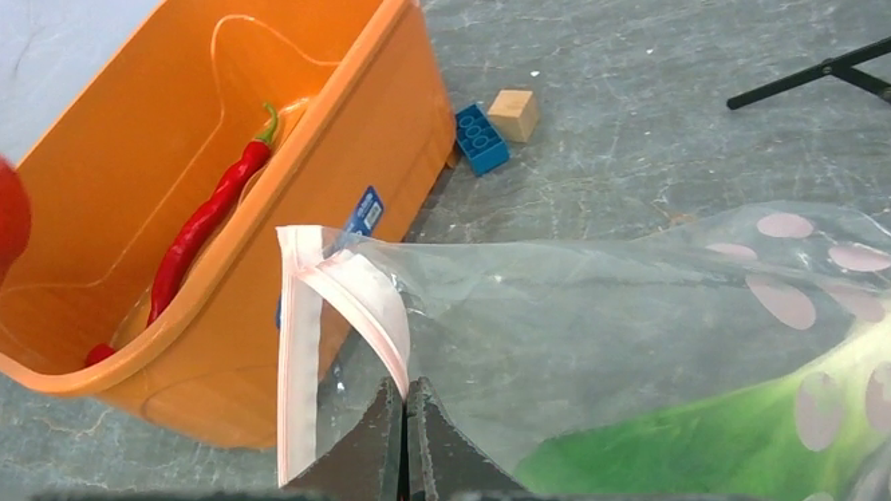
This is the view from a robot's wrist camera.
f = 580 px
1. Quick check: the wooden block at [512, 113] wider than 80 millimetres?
no
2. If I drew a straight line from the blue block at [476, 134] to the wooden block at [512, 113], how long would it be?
around 3.4 centimetres
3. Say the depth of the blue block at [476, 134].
around 48.1 centimetres
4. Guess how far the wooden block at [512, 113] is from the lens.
around 46.6 centimetres
